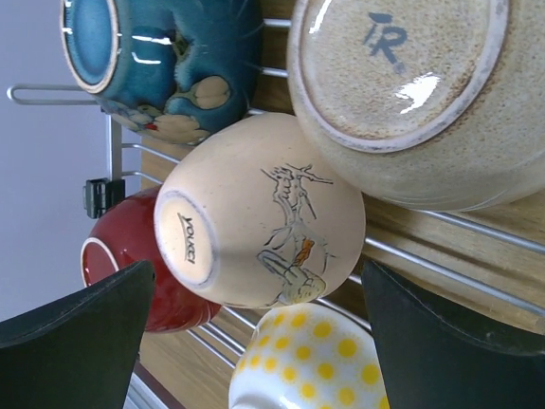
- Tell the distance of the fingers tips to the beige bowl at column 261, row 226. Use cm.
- around 2.0 cm
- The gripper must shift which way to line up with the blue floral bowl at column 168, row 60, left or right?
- left
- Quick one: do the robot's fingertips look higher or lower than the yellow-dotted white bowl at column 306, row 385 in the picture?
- higher
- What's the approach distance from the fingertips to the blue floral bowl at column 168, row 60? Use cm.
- around 9.4 cm
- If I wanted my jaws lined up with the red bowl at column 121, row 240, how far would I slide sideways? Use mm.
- left by 92 mm
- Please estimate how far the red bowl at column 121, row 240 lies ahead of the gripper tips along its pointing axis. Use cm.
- around 6.5 cm
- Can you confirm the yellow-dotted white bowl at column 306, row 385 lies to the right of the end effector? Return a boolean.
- true
